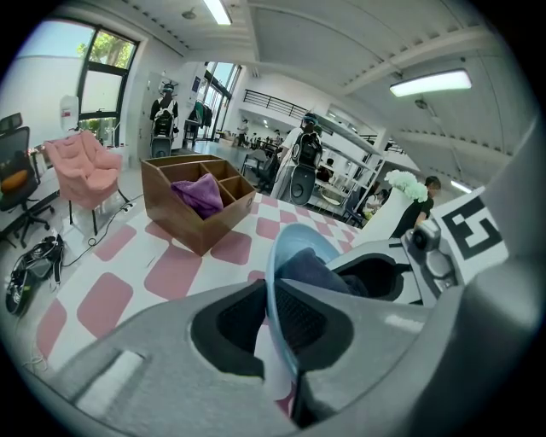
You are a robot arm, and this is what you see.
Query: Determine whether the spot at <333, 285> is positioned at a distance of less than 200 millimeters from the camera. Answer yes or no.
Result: yes
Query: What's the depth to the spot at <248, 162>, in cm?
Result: 275.4 centimeters
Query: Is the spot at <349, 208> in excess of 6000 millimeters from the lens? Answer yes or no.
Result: no
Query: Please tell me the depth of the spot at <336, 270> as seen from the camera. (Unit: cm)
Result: 12.2 centimeters
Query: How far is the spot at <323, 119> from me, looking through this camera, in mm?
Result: 2002 millimeters
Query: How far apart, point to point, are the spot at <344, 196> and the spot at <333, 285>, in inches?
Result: 125.2 inches
